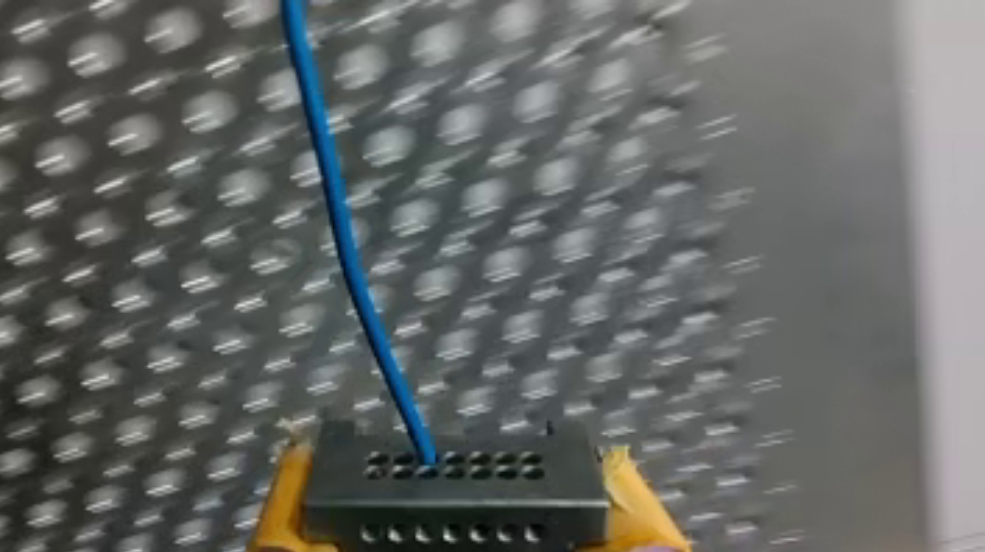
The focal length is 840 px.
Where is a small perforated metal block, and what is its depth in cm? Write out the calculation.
Position in the image: (506, 503)
Endpoints: (308, 492), (604, 492)
Apparent size = 604 − 308 = 296 px
True size ≈ 4.0 cm
Depth = focal length × true size / apparent size = 840 × 4.0 / 296 = 11.4 cm
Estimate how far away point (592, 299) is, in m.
0.236
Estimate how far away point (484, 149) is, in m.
0.216
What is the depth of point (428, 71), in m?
0.207
